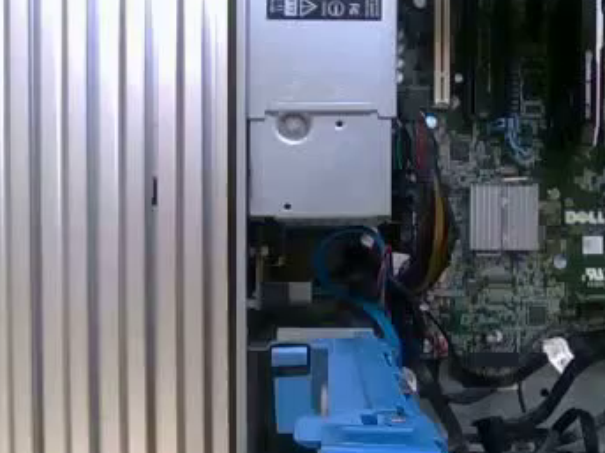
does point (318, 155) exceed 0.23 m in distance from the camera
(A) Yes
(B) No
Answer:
A
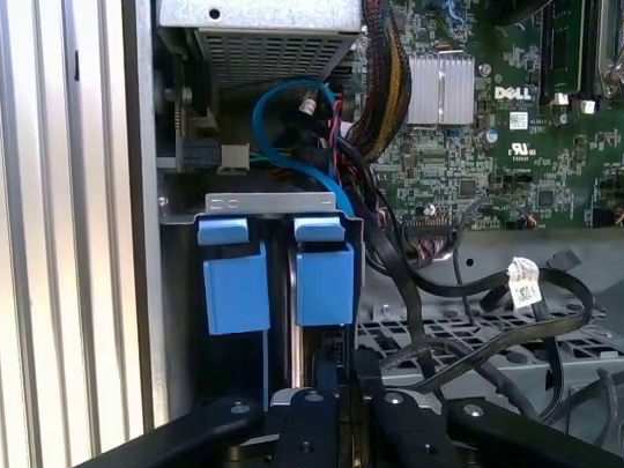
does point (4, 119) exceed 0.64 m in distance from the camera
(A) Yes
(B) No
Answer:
B
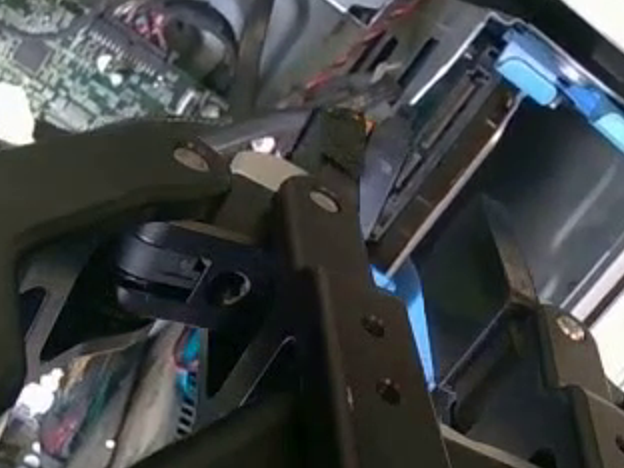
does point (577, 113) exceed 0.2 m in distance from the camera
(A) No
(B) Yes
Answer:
B
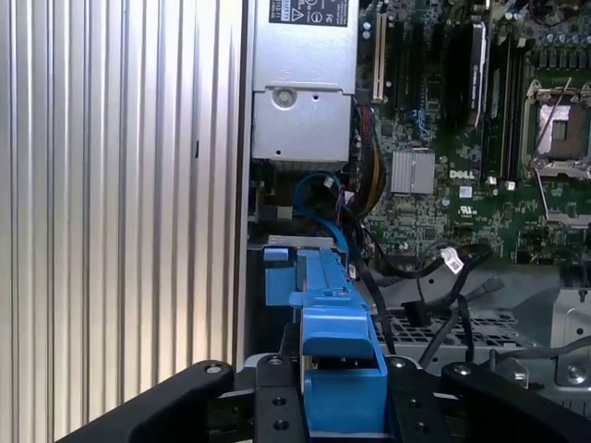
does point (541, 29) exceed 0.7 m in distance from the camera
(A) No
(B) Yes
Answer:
A
